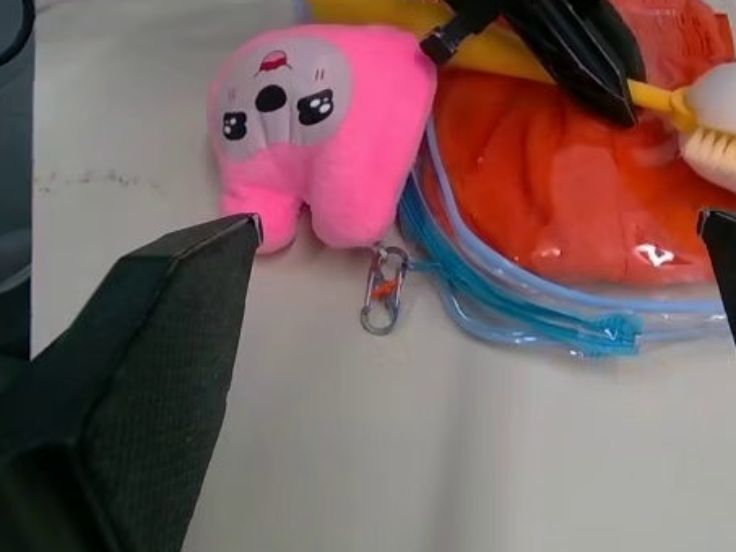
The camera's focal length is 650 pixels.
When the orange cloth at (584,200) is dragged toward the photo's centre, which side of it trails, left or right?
Right
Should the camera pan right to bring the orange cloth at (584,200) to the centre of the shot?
Yes
